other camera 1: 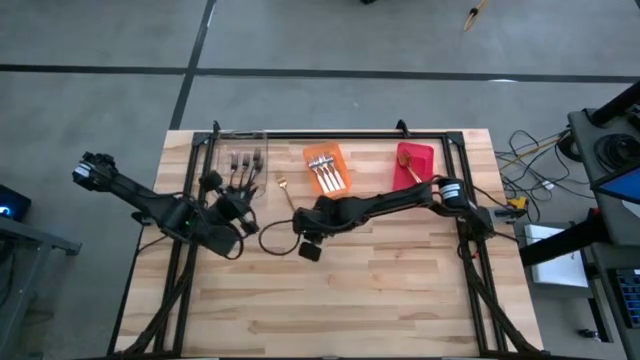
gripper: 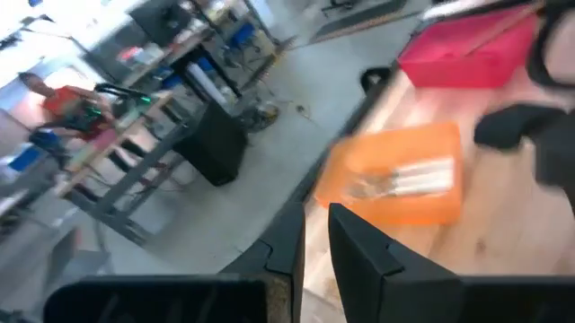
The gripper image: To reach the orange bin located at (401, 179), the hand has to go right.
